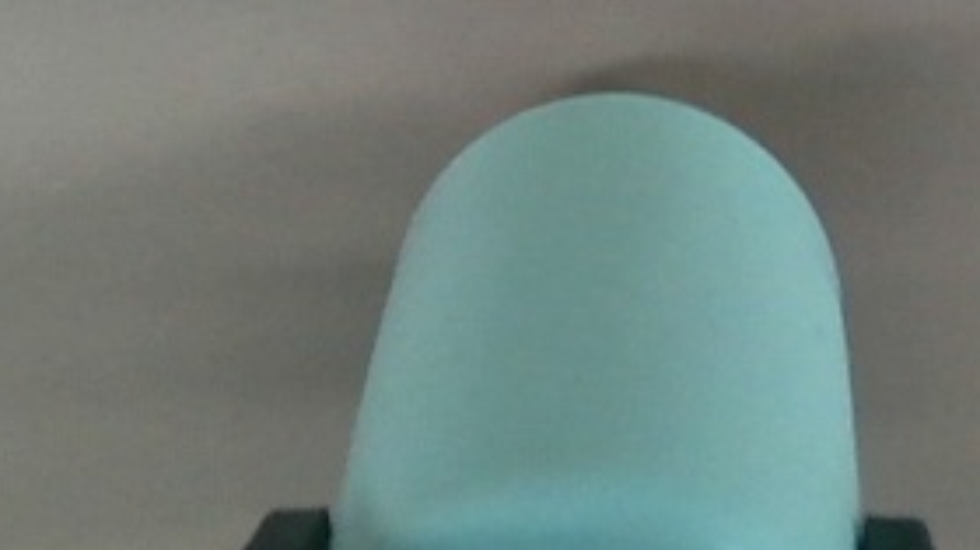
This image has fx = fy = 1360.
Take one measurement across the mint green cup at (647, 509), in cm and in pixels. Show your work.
Physical span ≈ 5.7 cm
Endpoints: (334, 509), (855, 509)
Span in the image = 855 - 334 = 521 px
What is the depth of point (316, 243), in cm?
25.1
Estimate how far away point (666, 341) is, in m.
0.16
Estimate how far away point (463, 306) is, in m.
0.17
